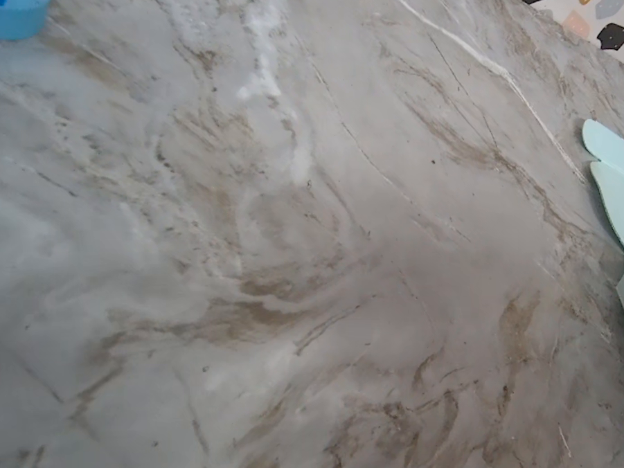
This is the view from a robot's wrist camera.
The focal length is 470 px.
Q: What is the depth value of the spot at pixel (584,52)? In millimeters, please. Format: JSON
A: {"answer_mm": 521}
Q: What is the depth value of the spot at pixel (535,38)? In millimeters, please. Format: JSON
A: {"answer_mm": 463}
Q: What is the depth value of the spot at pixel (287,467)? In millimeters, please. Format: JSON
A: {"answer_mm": 174}
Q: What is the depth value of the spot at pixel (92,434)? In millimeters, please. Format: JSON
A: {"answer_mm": 156}
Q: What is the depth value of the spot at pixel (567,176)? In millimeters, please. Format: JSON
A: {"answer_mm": 379}
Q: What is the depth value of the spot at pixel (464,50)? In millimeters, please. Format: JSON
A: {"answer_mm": 379}
